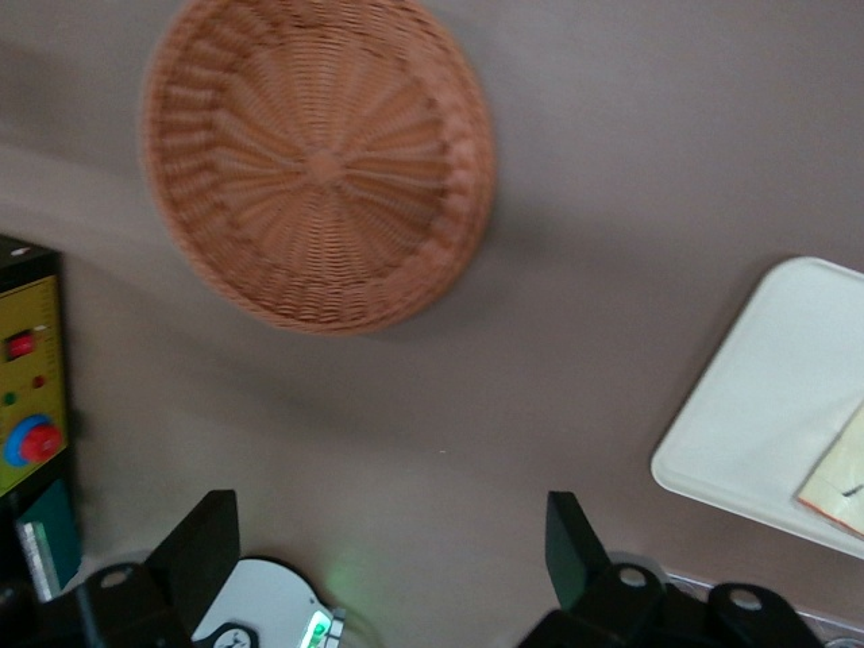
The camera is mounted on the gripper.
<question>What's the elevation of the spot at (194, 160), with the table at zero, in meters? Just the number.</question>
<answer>0.027</answer>
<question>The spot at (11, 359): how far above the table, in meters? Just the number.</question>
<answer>0.077</answer>
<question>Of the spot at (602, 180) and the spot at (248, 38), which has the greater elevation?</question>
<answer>spot at (248, 38)</answer>
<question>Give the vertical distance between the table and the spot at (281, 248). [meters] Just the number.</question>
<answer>0.015</answer>
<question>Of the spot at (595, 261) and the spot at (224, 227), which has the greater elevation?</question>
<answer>spot at (224, 227)</answer>
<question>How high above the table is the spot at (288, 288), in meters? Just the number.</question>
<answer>0.028</answer>
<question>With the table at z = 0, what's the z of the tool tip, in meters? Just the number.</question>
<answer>0.352</answer>
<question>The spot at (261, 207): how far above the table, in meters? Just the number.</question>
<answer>0.016</answer>
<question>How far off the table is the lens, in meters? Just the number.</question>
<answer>0.479</answer>
